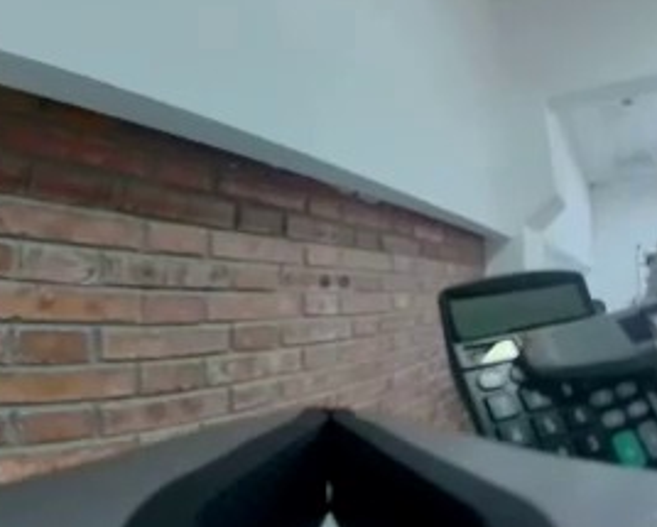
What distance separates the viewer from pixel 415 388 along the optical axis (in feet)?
3.875

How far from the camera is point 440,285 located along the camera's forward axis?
1325 millimetres

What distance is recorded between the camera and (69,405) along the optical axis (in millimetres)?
458

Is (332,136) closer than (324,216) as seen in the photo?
Yes

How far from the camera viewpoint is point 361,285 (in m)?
0.974

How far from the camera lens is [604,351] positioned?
17.6 centimetres

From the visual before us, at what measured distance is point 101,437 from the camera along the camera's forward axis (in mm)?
489

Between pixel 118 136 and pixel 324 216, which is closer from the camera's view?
pixel 118 136

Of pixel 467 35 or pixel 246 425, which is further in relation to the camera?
pixel 467 35

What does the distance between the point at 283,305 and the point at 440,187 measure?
0.578 meters

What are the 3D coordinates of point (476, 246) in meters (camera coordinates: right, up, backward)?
(0.671, 0.073, -1.619)

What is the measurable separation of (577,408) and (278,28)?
26.77 inches

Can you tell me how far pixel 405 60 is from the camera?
0.924m

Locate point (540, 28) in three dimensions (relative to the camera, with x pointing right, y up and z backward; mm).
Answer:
(1137, 1234, -1603)

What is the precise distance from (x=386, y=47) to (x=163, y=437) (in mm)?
983

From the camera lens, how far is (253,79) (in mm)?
546

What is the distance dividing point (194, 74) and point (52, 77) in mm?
190
